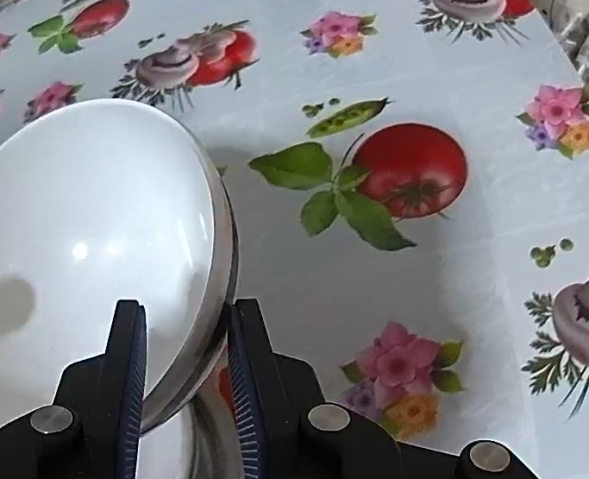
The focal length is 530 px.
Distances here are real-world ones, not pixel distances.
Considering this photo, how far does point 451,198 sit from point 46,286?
212 mm

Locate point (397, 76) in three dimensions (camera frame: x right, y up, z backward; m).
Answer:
(0.071, 0.105, -0.339)

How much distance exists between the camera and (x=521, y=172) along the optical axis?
28.4 cm

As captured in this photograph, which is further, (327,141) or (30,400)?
(327,141)

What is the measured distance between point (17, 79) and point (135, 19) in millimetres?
130

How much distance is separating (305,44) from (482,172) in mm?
168

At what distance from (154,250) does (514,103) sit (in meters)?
0.25

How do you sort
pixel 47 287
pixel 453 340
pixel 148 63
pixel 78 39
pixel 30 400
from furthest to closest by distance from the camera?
pixel 78 39 → pixel 148 63 → pixel 453 340 → pixel 47 287 → pixel 30 400

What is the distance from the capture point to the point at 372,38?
0.36 meters

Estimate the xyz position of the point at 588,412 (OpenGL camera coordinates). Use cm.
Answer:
(14.2, -8.3, -21.5)

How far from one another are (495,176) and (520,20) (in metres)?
0.14

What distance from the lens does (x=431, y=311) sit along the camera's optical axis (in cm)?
25.7

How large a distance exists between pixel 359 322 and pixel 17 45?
0.46m

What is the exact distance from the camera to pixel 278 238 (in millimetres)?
297

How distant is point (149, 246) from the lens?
0.535ft

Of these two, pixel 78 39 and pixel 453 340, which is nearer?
pixel 453 340

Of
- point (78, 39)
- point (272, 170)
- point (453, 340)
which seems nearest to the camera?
point (453, 340)

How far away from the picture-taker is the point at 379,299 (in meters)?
0.27

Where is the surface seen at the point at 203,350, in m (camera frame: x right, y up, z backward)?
(-0.021, -0.027, -0.124)

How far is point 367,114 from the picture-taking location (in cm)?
32.8

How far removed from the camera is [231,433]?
0.21 m

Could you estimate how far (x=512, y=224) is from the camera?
27.0 centimetres

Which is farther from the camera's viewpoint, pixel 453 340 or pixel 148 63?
pixel 148 63
